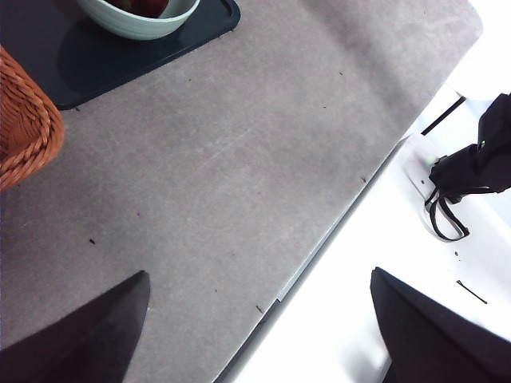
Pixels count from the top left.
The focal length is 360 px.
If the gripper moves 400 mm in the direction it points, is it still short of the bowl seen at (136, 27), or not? no
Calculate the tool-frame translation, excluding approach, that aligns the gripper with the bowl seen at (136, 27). left by 11.2 cm, then up by 9.5 cm
